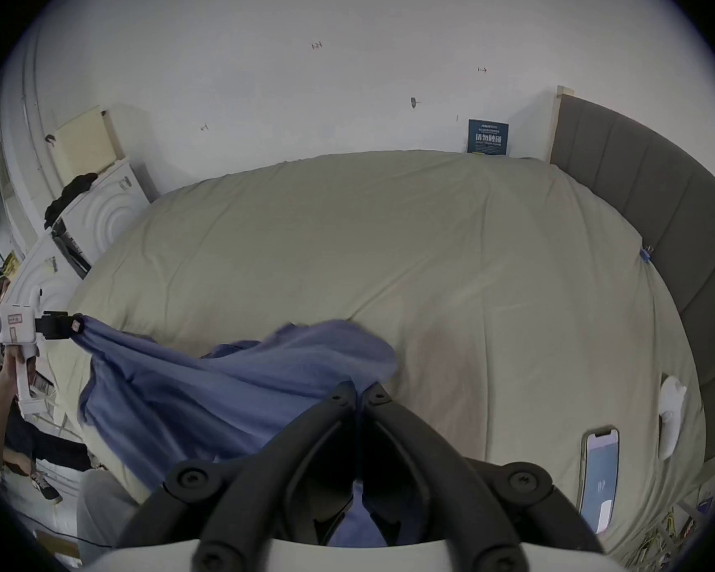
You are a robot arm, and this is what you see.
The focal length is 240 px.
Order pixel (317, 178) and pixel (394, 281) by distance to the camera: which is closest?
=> Should be pixel (394, 281).
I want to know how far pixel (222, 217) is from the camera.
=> The depth is 59.3 cm.
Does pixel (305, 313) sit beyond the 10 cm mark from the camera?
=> Yes.
